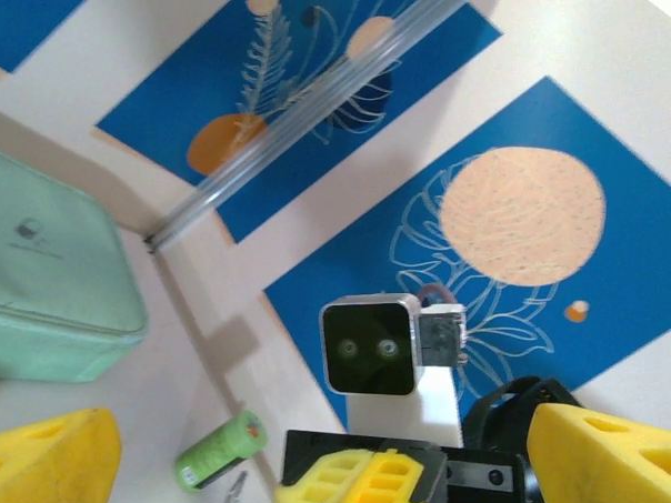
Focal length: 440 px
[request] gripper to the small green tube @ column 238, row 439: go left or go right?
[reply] Left
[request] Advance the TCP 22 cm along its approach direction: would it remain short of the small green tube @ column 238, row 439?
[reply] Yes
